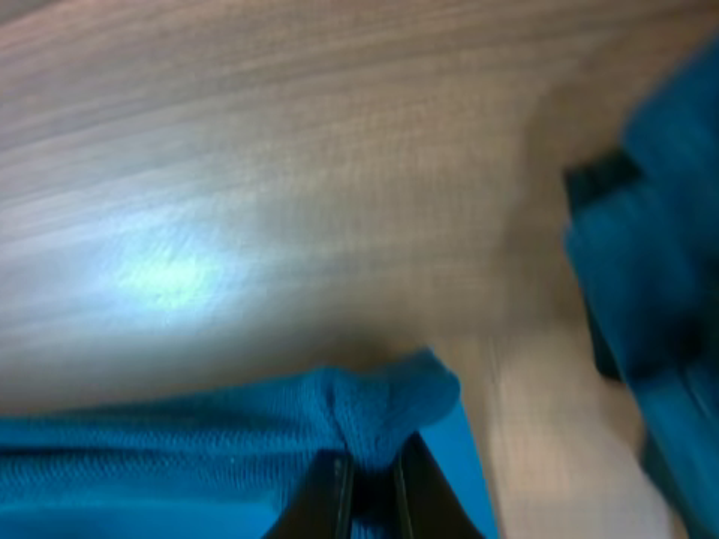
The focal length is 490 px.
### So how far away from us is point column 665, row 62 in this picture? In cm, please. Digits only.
25.6

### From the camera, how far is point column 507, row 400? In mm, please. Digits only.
285

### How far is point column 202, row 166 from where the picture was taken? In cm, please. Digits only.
33.5

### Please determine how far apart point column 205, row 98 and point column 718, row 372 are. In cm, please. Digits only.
32.4

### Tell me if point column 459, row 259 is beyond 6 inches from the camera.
Yes.

